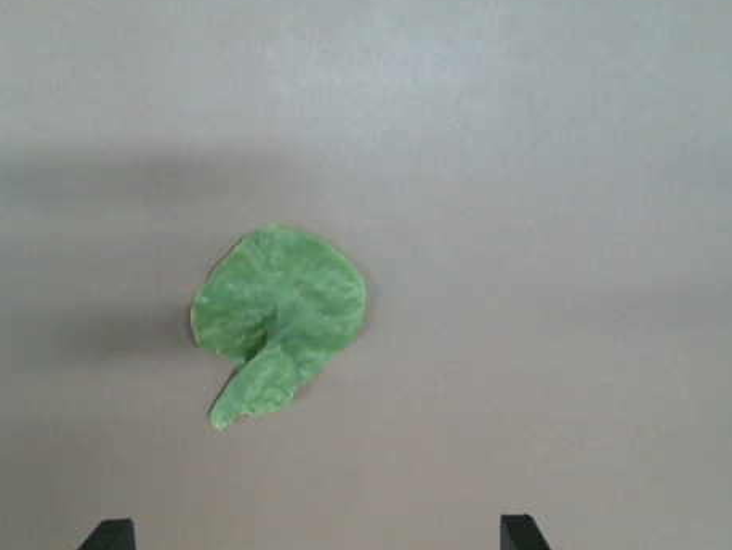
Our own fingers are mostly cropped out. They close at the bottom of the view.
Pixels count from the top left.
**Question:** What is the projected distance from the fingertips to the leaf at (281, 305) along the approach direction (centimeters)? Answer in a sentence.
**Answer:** The approach depth from the fingertips to the leaf at (281, 305) is about 25.6 centimeters.

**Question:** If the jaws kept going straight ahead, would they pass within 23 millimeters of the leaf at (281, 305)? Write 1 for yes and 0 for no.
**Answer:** 0

